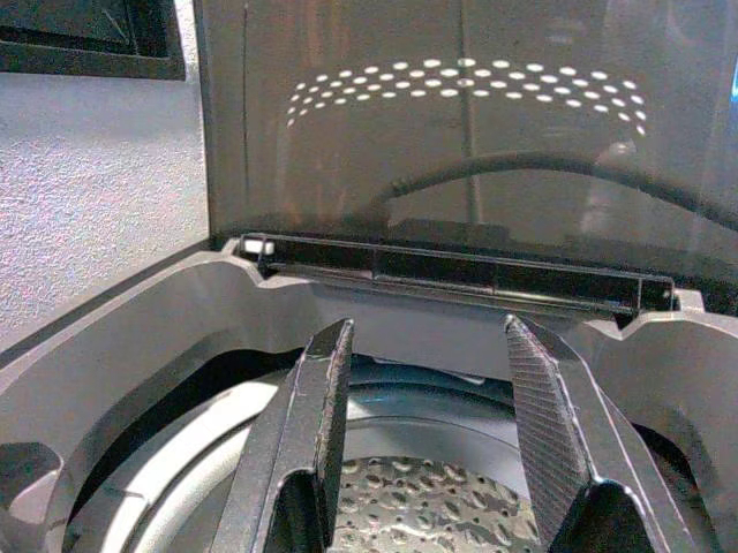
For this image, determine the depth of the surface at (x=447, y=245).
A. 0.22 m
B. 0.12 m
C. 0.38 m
C
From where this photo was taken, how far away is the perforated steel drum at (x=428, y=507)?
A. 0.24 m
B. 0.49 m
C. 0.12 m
B
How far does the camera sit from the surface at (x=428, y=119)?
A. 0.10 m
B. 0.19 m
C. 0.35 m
C
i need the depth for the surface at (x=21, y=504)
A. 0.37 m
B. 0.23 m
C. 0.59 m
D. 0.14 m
B
